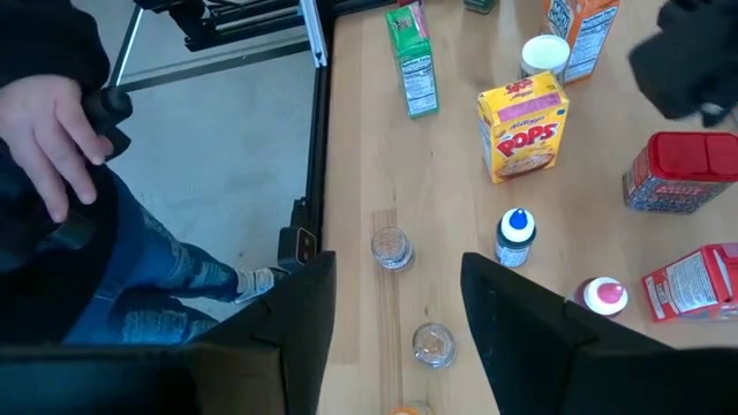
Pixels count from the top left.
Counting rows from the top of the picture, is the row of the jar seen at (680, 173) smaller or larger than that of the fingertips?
Smaller.
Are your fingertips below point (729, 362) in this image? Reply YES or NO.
NO.
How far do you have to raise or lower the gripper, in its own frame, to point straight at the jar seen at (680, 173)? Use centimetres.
3.1 centimetres down.
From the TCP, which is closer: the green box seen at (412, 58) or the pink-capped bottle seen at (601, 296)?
The pink-capped bottle.
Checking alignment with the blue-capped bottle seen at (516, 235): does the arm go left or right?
Right.
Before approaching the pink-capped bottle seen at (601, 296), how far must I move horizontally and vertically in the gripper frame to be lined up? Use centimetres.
17.0 centimetres to the right and 11.1 centimetres down.
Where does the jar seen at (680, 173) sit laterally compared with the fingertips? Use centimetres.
26.1 centimetres to the right.
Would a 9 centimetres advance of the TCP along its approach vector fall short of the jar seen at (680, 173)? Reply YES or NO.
YES.
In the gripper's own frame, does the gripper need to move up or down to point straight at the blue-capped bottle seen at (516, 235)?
Down.
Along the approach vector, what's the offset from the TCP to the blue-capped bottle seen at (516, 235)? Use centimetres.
About 19.9 centimetres.
